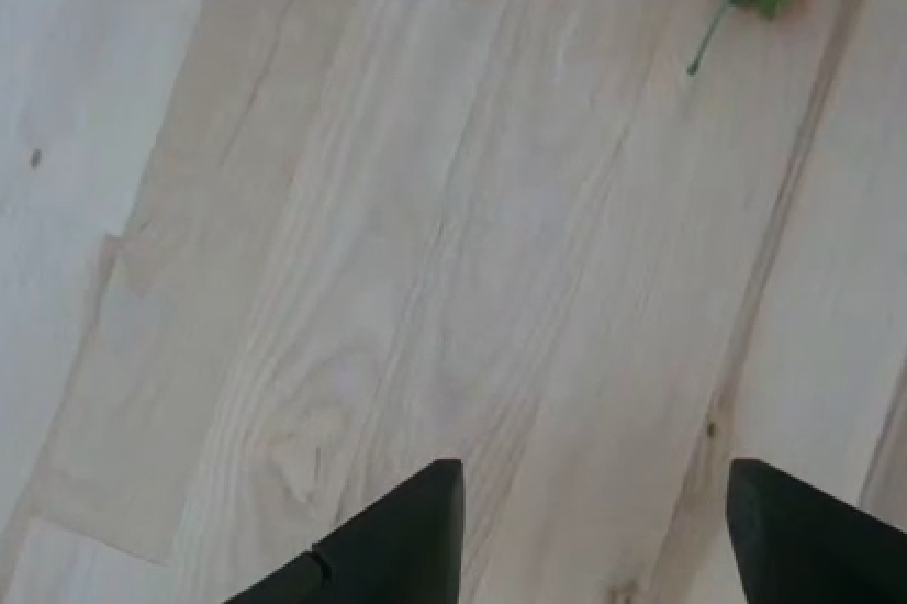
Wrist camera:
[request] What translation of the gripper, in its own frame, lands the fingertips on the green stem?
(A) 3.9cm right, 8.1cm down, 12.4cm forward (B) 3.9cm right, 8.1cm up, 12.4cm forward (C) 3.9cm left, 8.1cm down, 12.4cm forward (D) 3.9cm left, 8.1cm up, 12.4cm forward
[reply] B
